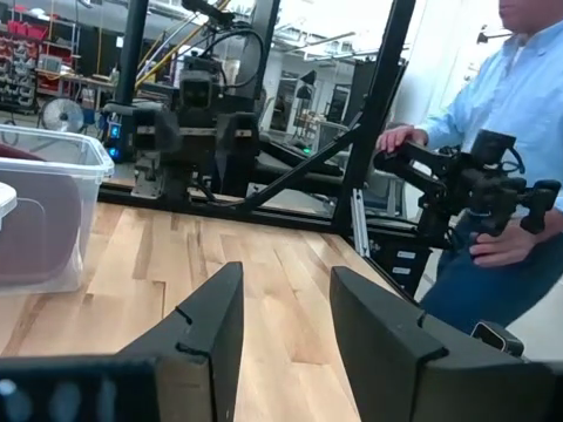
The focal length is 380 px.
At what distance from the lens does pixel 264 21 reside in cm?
101.4

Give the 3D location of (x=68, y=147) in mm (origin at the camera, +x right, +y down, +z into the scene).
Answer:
(-310, -93, 532)

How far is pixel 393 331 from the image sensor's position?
0.235 feet

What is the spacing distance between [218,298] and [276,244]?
0.615 meters

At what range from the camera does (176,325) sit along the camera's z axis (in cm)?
6.7

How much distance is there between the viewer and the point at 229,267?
0.099 metres

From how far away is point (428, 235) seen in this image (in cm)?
89.8

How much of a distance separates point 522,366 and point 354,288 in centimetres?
4.8

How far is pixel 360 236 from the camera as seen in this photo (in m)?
0.767

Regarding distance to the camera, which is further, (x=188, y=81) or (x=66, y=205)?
(x=188, y=81)

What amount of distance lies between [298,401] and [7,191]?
0.976 feet

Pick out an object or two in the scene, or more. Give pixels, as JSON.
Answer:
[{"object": "light shirt", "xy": [536, 129]}]

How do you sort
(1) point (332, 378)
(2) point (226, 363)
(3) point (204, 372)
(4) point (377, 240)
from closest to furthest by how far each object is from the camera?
(3) point (204, 372) < (2) point (226, 363) < (1) point (332, 378) < (4) point (377, 240)

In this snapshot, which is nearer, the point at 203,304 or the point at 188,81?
the point at 203,304

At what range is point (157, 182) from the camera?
2.428 feet

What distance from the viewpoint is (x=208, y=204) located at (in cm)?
75.5

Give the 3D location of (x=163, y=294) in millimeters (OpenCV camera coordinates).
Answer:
(-144, 102, 451)

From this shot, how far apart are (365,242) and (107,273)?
1.585 ft
